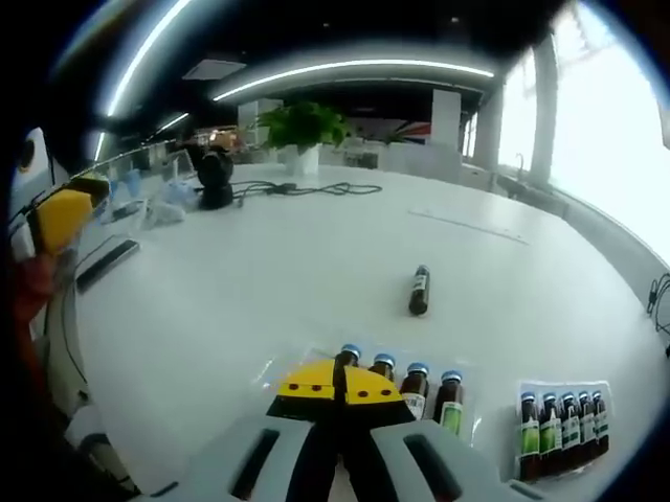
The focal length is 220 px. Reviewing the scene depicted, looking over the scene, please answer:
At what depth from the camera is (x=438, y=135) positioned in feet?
13.97

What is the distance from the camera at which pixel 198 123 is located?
13.563ft

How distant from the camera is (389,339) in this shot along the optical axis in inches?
6.75

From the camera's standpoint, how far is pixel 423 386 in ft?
0.38

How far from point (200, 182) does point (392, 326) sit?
524mm

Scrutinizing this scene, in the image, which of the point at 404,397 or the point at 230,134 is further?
the point at 230,134

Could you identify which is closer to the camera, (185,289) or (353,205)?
(185,289)

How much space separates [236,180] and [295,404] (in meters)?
0.90

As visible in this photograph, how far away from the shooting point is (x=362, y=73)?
3458 mm

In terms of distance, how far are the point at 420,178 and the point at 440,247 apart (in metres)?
0.70

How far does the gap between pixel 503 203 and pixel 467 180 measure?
2157 millimetres

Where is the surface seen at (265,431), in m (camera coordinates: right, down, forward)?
(-0.025, 0.054, 0.049)

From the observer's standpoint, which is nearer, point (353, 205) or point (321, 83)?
point (353, 205)

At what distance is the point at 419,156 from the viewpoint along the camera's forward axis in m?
1.38

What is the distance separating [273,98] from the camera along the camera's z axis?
4338mm

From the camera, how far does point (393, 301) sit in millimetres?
214

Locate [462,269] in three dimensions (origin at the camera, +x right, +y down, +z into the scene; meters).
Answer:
(0.157, 0.018, 0.267)

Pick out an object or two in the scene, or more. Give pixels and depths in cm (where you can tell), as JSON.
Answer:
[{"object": "clear tray", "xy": [274, 368]}, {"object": "black cable", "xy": [298, 190]}, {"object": "potted plant", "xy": [302, 131], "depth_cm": 69.3}]
